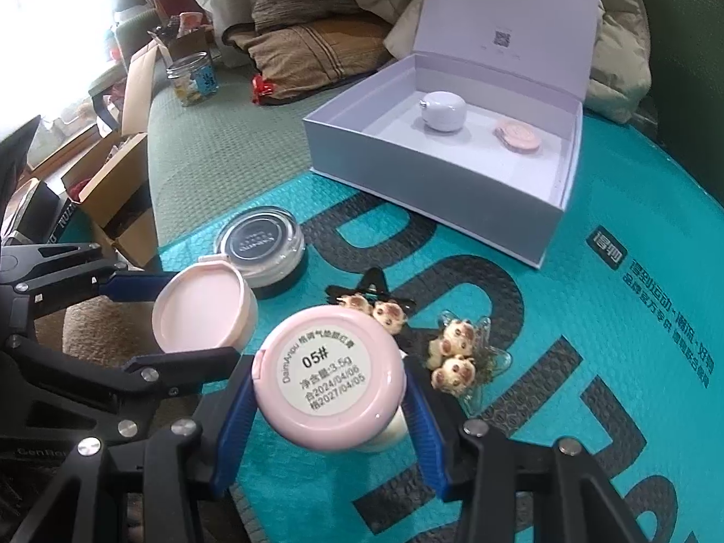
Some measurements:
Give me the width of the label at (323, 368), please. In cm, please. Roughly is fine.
3 centimetres

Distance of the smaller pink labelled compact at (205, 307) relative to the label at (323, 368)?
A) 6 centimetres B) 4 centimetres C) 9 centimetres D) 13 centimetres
C

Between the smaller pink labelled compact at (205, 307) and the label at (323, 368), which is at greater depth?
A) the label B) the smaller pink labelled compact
B

